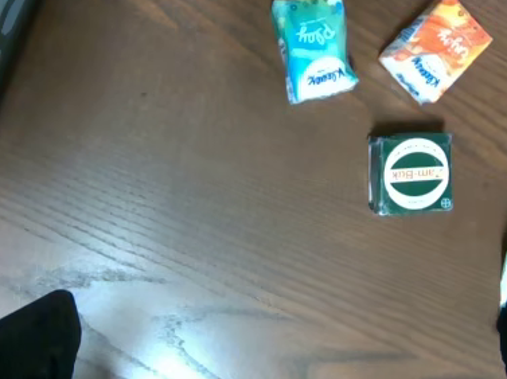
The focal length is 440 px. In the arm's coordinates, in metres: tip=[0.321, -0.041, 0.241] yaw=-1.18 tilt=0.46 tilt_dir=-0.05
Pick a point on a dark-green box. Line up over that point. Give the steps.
Dark-green box: pixel (409, 156)
Spot straight below the gripper: (217, 192)
Gap right in the picture ≈ 0.145 m
Gap up in the picture ≈ 0.030 m
Picture right, in the arm's axes = (cos(yaw), sin(yaw)) = (cos(-1.18), sin(-1.18)) = (0.381, -0.925)
Picture up, in the arm's axes = (-sin(yaw), cos(yaw)) = (0.925, 0.381)
Move = gap right * picture right + gap up * picture up = 0.145 * (0.381, -0.925) + 0.030 * (0.925, 0.381) = (0.083, -0.123) m
Target = tip + move = (0.321, -0.041) + (0.083, -0.123) = (0.404, -0.164) m
Distance to move = sqrt(0.083^2 + (-0.123)^2) = 0.148 m
Lined up before moving (within 0.02 m)? 0.148 >= 0.02, so no
